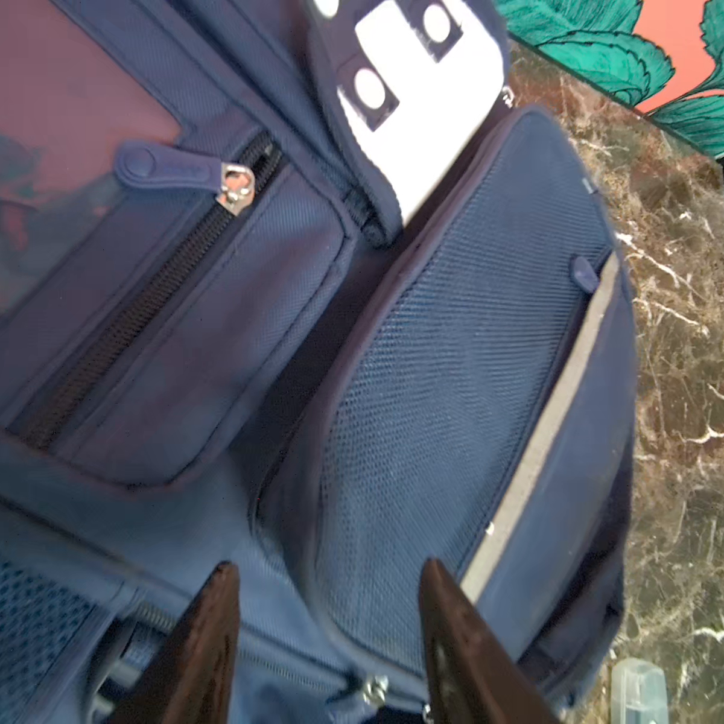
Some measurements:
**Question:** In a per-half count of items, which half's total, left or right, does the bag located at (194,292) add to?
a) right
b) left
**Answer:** b

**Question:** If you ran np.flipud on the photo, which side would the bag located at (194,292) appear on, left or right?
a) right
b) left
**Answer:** b

